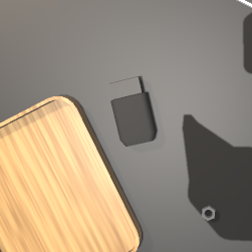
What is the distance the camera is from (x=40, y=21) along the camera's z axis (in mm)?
402

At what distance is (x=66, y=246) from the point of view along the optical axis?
410 mm

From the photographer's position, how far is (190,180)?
391 mm

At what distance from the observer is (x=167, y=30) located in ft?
1.265

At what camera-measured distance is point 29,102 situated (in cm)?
40.9
